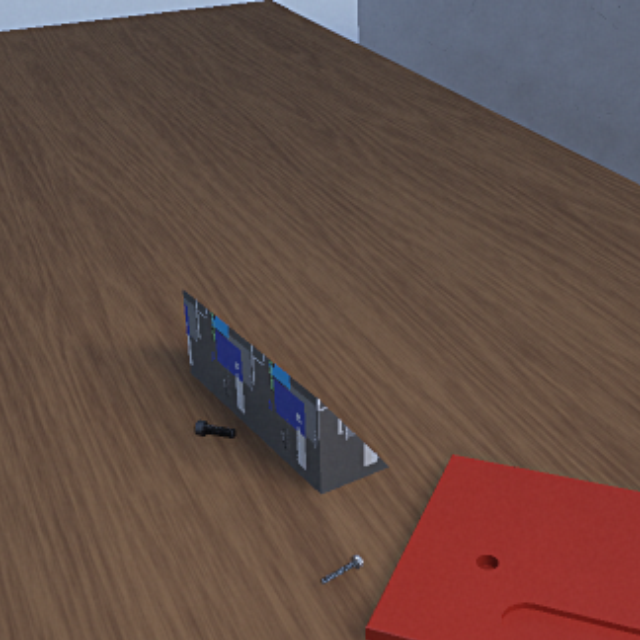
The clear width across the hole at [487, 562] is 11 millimeters.
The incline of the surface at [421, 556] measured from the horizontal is 0 deg.
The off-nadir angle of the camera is 62 deg.
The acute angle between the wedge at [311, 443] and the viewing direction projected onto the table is 32 deg.
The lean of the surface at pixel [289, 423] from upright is 0 deg.
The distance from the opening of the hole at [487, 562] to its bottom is 7 millimeters.
